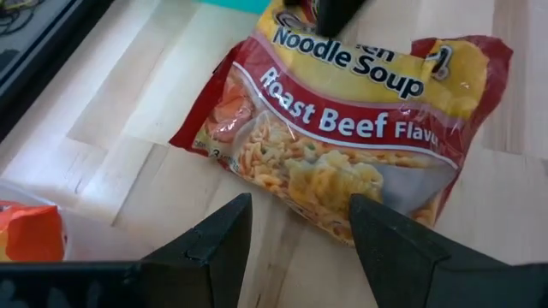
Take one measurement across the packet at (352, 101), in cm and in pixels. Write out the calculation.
Actual size ~ 11.0 cm
Opposite edges: (246, 41), (462, 164)
Size in the image = sqrt((462 - 246)**2 + (164 - 41)**2) = 249 px
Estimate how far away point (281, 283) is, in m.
0.134
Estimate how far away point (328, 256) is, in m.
0.135
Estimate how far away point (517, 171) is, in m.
0.135
